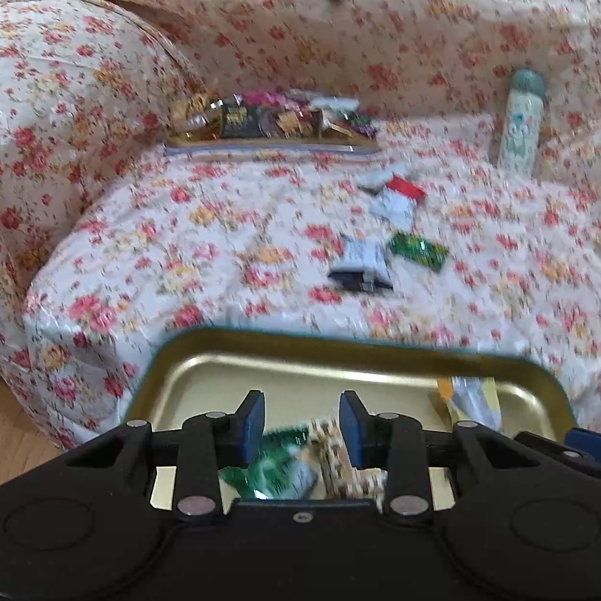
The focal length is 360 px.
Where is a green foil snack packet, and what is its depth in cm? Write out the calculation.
Position in the image: (412, 247)
Endpoints: (391, 238), (444, 261)
Size in the image = sqrt((444 - 391)^2 + (261 - 238)^2) = 58 px
Actual size: about 5.5 cm
Depth = focal length * actual size / size in the image = 360 * 5.5 / 58 = 34.1 cm
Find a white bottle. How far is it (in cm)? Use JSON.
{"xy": [517, 158], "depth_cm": 47.9}
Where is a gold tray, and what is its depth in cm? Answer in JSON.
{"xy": [205, 370], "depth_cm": 26.8}
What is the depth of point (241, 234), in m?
0.341
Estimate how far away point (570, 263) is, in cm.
34.2
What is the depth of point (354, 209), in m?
0.382
